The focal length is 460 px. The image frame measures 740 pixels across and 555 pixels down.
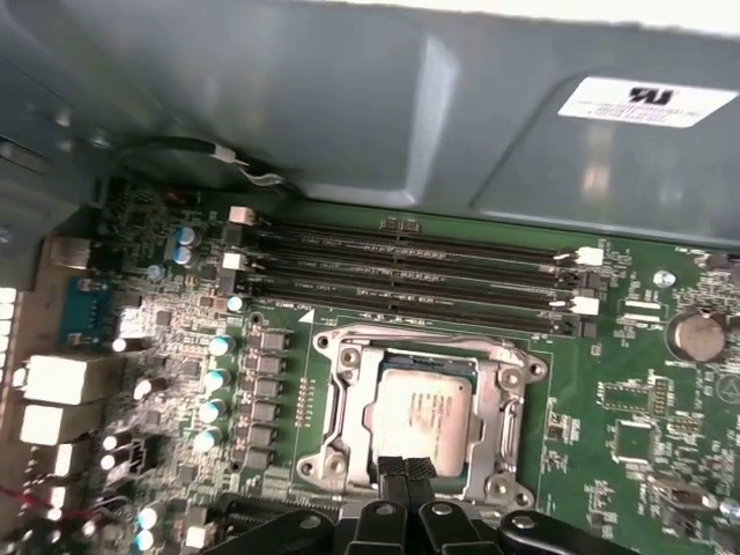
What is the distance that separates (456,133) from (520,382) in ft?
0.378

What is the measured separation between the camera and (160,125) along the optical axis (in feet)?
0.490

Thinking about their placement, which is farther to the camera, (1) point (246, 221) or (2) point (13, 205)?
(1) point (246, 221)

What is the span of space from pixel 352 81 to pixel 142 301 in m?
0.153

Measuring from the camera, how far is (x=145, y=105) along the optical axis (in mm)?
137

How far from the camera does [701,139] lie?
10.9 cm

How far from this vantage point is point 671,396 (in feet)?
0.647

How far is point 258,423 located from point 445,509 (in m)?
0.115

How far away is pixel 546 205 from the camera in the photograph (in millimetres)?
180

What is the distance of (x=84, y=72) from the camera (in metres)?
0.121

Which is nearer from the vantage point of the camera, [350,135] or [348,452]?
[350,135]

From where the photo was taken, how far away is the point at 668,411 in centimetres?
19.7

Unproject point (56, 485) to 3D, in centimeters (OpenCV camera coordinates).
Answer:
(-13.3, 8.5, 19.1)

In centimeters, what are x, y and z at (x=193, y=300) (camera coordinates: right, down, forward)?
(-8.1, 0.7, 20.9)

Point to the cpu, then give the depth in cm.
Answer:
(424, 405), 19.3 cm

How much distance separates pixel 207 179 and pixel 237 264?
0.042 meters

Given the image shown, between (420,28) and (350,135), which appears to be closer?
(420,28)

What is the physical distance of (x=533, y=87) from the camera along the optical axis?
0.097 metres
